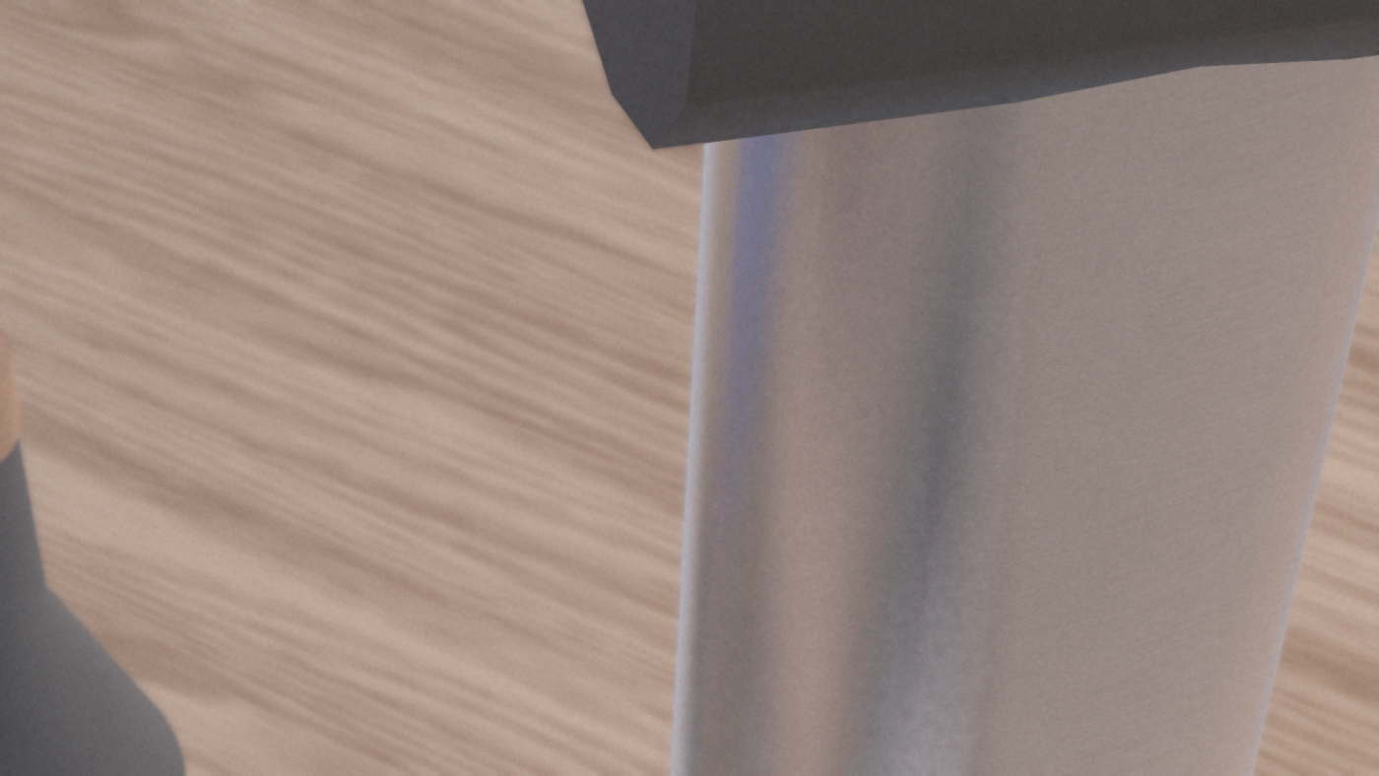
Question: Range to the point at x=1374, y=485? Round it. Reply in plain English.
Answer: Roughly 7 feet.

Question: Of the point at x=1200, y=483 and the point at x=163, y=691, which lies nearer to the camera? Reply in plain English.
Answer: The point at x=1200, y=483 is nearer the lens.

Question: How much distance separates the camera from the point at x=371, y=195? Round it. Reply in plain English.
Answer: Around 8 feet.

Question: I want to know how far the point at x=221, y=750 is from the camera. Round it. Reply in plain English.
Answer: The camera is 7 feet from the point at x=221, y=750.

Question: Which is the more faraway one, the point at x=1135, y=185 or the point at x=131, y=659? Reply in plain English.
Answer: Farther: the point at x=131, y=659

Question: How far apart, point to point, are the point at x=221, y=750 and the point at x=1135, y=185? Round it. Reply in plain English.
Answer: I'd say 5 feet.

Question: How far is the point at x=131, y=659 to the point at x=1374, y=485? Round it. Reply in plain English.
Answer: Estimated: 2 feet.

